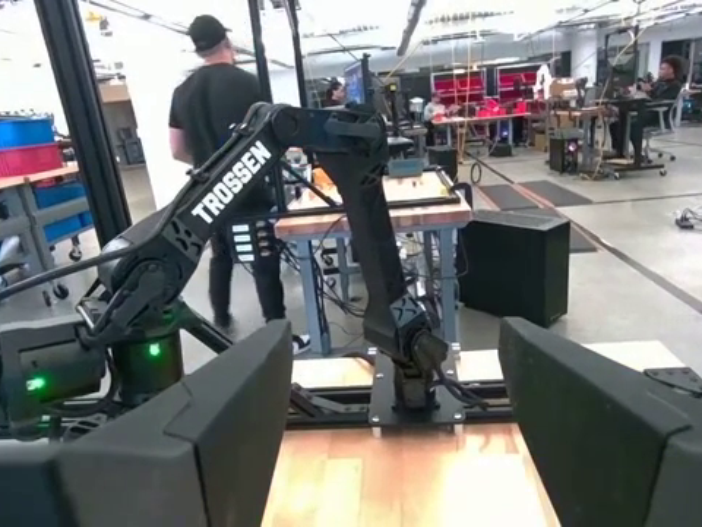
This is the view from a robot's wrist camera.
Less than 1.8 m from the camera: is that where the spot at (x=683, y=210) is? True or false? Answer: False.
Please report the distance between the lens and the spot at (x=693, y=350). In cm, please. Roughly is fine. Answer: 216 cm.
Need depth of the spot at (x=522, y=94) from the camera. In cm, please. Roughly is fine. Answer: 538 cm.
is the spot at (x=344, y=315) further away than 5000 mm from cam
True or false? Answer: False.
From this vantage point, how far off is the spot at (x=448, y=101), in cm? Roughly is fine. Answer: 522 cm.
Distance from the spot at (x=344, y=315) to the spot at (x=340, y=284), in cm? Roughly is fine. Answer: 25 cm.
